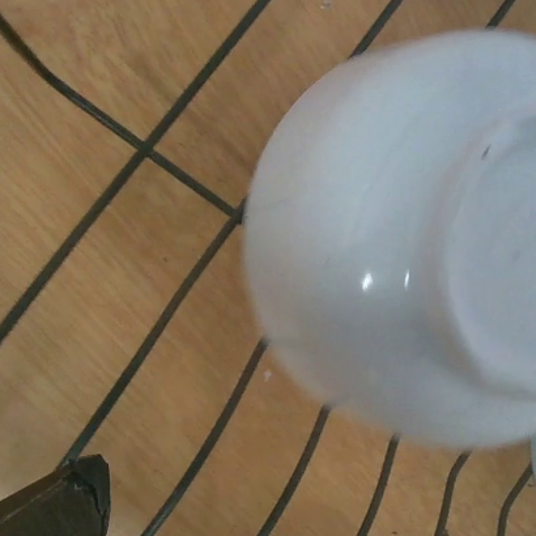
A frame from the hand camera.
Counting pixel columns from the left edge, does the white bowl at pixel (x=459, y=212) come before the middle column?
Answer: no
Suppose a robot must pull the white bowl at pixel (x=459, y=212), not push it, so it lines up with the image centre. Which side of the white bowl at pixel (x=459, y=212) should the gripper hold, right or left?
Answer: left
